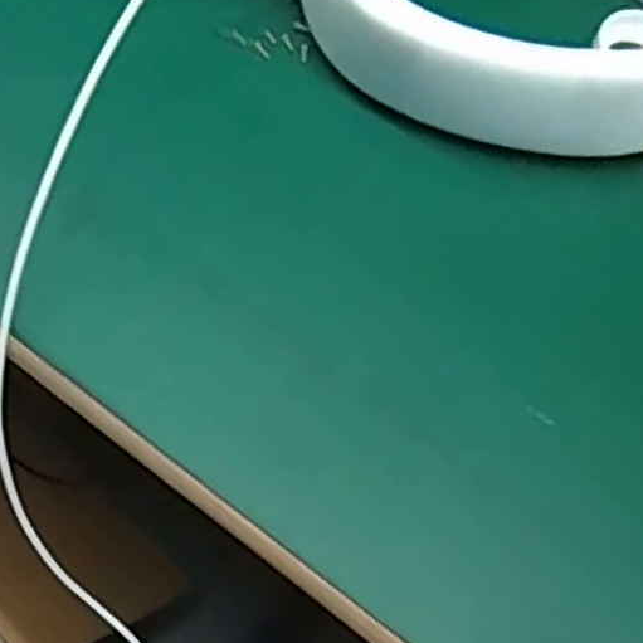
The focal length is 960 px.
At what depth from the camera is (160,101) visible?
372 mm

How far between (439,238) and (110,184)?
0.127 m

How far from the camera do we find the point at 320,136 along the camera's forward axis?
0.387m

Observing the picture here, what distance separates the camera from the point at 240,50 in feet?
1.313

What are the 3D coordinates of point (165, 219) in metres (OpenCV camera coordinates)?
(-0.060, -0.037, 0.363)

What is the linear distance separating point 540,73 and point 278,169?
9.8 cm

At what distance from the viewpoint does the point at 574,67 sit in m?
0.352

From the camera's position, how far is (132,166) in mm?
360

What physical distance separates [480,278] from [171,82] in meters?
0.140

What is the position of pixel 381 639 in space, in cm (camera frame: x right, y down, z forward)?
(1.8, 9.9, 29.2)

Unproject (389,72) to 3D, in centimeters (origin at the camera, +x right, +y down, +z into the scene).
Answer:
(2.2, -8.8, 36.8)

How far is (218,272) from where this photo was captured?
1.208 feet

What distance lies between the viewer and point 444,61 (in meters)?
0.358

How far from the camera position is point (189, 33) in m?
0.395

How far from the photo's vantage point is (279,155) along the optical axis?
38.3 cm
